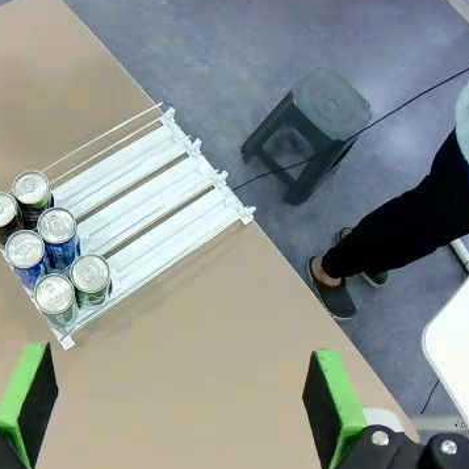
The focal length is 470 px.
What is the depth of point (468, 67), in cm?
240.2
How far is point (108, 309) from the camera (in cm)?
71.9
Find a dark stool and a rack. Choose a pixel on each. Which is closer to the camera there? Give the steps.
Dark stool: pixel (323, 108), depth ≈ 152.6 cm
Rack: pixel (149, 201), depth ≈ 78.6 cm
Depths: 78.6 < 152.6
Closer to the camera: rack
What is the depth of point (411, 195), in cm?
113.8
